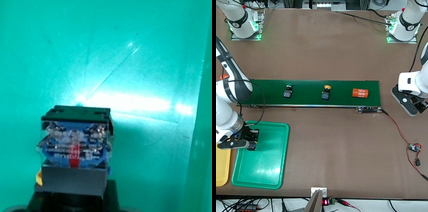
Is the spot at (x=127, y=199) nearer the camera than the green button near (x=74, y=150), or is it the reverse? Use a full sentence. When the spot at (x=127, y=199) and the green button near (x=74, y=150) are compared by distance to the camera, the closer is the green button near (x=74, y=150).
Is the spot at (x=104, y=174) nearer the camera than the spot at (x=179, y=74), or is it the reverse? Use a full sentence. When the spot at (x=104, y=174) and the spot at (x=179, y=74) are compared by distance to the camera, the closer is the spot at (x=104, y=174).
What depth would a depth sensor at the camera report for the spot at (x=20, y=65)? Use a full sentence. Along the camera's viewing axis, the spot at (x=20, y=65) is 25.6 centimetres out.
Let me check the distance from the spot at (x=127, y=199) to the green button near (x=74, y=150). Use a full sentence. The Euclidean distance from the spot at (x=127, y=199) to the green button near (x=74, y=150) measures 13.4 centimetres.
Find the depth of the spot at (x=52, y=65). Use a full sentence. From where the picture was taken, the spot at (x=52, y=65) is about 25.4 centimetres away.
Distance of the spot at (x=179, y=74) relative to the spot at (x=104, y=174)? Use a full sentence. Going straight from the spot at (x=104, y=174) to the spot at (x=179, y=74) covers 14.9 centimetres.
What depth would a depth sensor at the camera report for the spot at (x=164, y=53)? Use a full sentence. From the viewpoint of this photo, the spot at (x=164, y=53) is 24.9 centimetres away.
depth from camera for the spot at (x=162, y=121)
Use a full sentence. The distance from the camera to the spot at (x=162, y=121) comes out to 24.6 centimetres.
